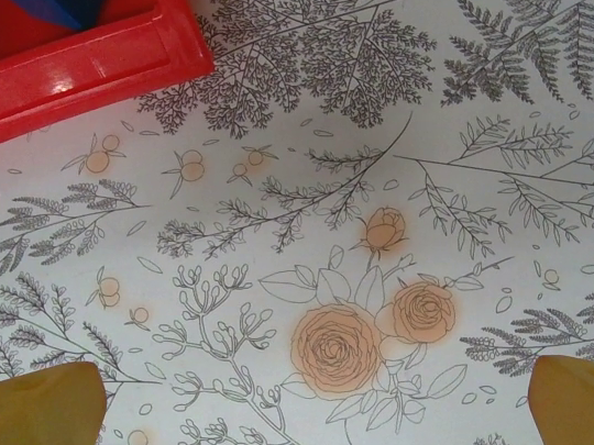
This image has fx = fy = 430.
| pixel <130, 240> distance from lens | 8.0 inches. |
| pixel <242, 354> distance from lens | 7.5 inches. |
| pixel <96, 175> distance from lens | 8.2 inches. |
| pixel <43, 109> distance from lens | 7.0 inches. |
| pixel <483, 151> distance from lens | 7.4 inches. |
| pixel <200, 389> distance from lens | 7.6 inches. |
